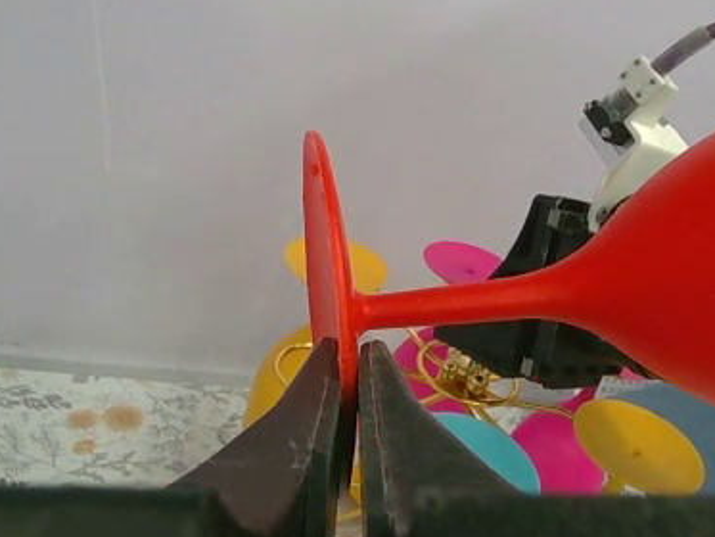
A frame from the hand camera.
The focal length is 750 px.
What is the depth value of point column 135, row 0 (inches)?
About 25.5 inches.
Let me know the depth of point column 363, row 194. Answer in inches.
About 31.0 inches.
Which of these is closer to the viewer: point column 188, row 4 or point column 677, row 361?
Point column 677, row 361.
If I'm looking through this camera, how far away is point column 137, row 165 (inches)?
About 28.8 inches.
Please estimate how far point column 135, row 0 lies from point column 455, row 171. Answer in inches.
About 14.0 inches.
Using depth, how far is point column 188, row 4 from point column 250, row 185 (inches)?
About 7.3 inches.
